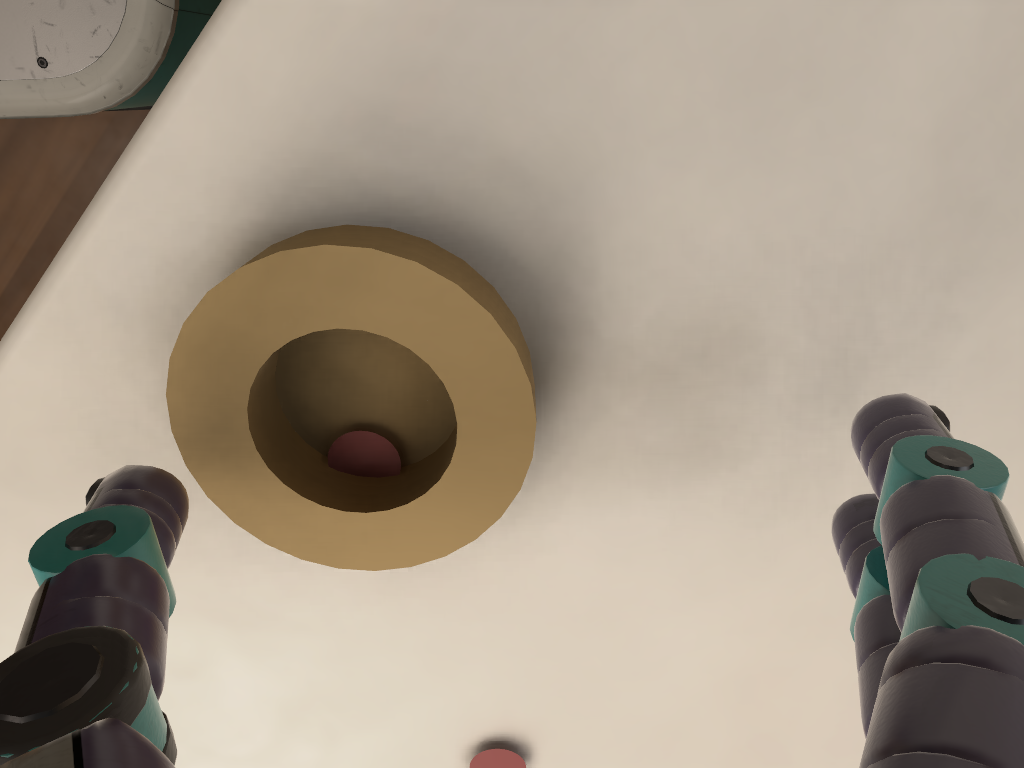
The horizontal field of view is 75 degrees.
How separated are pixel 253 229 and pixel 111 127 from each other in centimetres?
84.1

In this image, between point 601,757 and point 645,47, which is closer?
point 645,47

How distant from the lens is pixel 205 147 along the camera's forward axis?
12.2 cm

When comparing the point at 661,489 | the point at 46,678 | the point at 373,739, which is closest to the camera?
the point at 46,678

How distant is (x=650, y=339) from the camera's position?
0.450 ft

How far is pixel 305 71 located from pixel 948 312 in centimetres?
13.0

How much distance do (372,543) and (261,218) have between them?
2.69 inches

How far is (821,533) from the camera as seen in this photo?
6.20 inches

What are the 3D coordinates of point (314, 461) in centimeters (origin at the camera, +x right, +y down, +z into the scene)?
(-4.3, 1.7, 14.6)

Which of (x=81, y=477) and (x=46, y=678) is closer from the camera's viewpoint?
(x=46, y=678)

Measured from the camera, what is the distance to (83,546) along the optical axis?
0.306 feet

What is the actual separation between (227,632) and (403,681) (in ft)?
0.155

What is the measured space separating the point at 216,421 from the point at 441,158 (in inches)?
2.56

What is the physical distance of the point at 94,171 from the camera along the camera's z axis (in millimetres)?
821

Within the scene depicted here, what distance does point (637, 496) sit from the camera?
15.4 cm

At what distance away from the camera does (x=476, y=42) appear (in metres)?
0.114

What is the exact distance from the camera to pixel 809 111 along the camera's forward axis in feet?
0.389

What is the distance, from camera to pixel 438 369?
0.403 feet

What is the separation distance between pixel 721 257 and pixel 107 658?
115mm

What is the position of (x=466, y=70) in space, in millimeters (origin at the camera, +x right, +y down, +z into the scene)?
(-8, -54, 116)

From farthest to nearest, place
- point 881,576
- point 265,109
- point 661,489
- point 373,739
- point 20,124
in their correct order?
point 20,124, point 373,739, point 661,489, point 265,109, point 881,576

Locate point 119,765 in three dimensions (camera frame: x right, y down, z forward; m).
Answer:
(-0.037, 0.036, 0.063)

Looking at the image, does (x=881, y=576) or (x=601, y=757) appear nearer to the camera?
(x=881, y=576)
